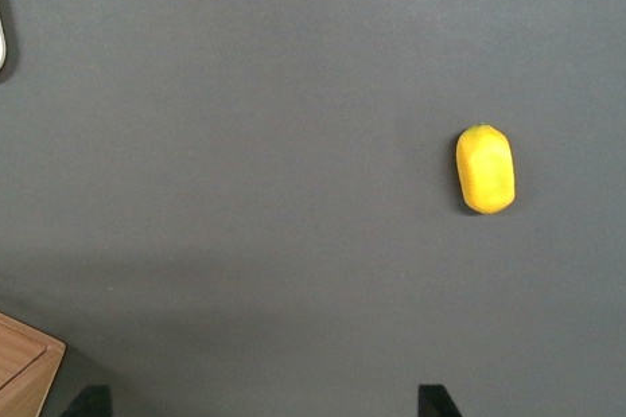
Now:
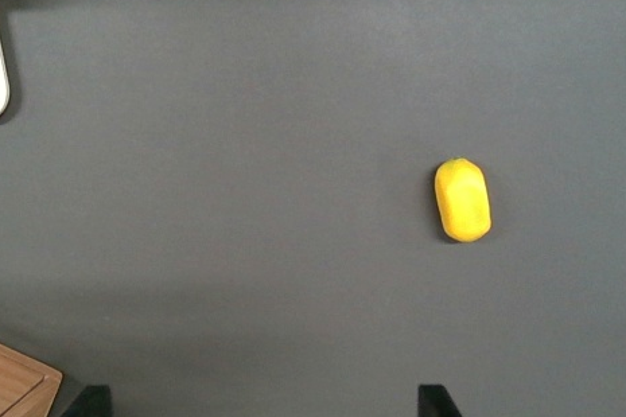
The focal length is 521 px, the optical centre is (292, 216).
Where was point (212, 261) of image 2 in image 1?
[219, 231]
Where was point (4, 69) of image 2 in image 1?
[0, 24]
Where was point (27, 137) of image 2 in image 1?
[26, 98]
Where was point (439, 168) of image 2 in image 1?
[462, 135]
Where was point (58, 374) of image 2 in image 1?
[61, 345]
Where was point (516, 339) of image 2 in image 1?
[535, 316]
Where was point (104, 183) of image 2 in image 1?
[107, 148]
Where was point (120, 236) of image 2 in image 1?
[124, 203]
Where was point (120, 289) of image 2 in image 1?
[124, 259]
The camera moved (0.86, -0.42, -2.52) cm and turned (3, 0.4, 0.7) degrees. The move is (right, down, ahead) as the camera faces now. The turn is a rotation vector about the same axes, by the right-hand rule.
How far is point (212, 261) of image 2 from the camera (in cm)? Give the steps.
In image 1: (219, 231)
Lens distortion: small
Corrected for the turn = (219, 231) rotated by (-3, -0.4, -0.7) degrees = (215, 259)
Disparity in x = 215 − 212 = 3 px, too small to triangulate
Estimated depth ≈ 55.2 cm
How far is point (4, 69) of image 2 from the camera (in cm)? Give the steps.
In image 1: (0, 24)
Lens distortion: small
Corrected for the turn = (0, 24) rotated by (-3, -0.4, -0.7) degrees = (-2, 57)
Disparity in y = 57 − 69 = -12 px
Pixels from centre = 57 − 216 = -159 px
Depth = (focal length × move down − pixels from centre × move ahead) / disparity = (521 × (-0.42) − (-159) × (-2.52)) / (-12) = (-218.82 − 400.68) / (-12) = -619.5 / (-12) = 51.6 cm
